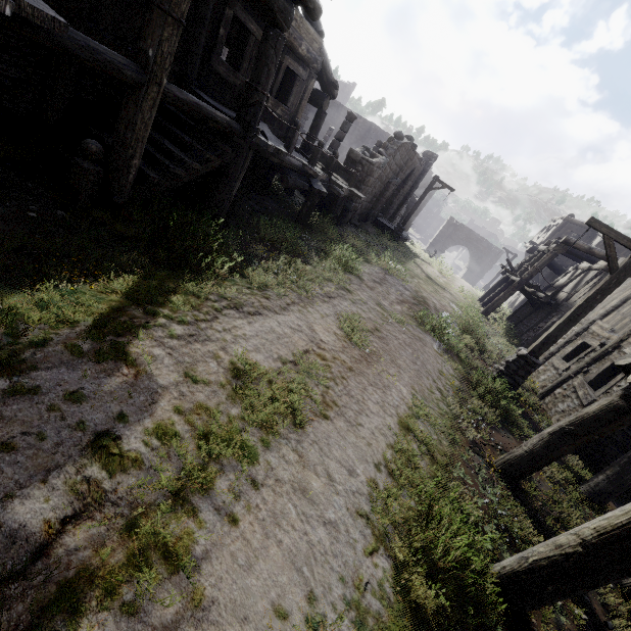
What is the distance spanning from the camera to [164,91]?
16.3ft

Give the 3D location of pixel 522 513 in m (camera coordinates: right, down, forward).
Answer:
(3.25, 3.10, 5.11)

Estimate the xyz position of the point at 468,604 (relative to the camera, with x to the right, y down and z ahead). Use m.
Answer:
(1.45, 2.74, 3.10)

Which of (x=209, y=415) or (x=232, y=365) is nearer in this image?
(x=209, y=415)

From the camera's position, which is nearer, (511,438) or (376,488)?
(376,488)

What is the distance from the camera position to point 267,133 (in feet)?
26.2

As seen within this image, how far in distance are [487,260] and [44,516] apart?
4370 centimetres

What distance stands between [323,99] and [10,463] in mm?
13983

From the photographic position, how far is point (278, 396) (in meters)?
3.87

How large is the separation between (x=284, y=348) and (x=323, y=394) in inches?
35.3

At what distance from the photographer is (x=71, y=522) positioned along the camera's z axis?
84.2 inches

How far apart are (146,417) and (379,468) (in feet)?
8.60

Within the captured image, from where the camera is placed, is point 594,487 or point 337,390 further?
point 594,487

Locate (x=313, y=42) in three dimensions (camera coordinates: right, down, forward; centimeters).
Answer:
(-4, -835, 991)

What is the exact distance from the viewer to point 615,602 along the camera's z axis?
450 centimetres

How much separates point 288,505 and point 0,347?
2.76m

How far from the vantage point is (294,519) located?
2.86 m

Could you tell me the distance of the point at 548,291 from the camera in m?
19.7

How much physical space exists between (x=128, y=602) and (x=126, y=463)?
89cm

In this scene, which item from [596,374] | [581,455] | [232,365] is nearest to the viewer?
[232,365]

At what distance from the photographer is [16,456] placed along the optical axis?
7.31ft

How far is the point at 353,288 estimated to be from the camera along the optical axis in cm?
879

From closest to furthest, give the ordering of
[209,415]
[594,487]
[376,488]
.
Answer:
[209,415] → [376,488] → [594,487]
